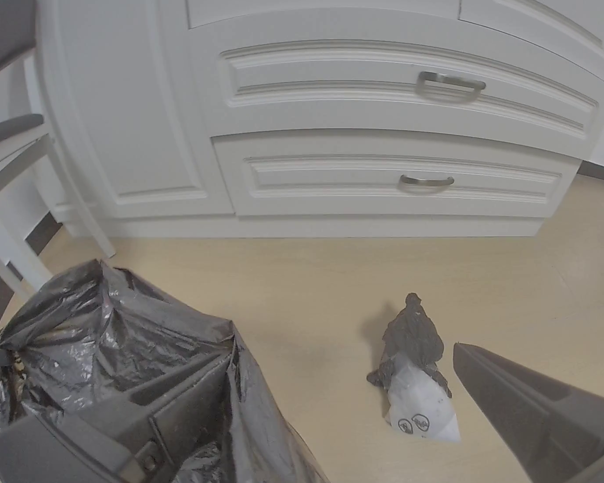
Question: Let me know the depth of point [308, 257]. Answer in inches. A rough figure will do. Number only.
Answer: 20

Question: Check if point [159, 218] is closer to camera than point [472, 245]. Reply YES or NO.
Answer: NO

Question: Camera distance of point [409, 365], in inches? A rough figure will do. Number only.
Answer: 10

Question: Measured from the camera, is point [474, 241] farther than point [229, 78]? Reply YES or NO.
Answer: YES

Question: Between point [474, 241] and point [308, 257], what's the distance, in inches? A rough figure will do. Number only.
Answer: 16

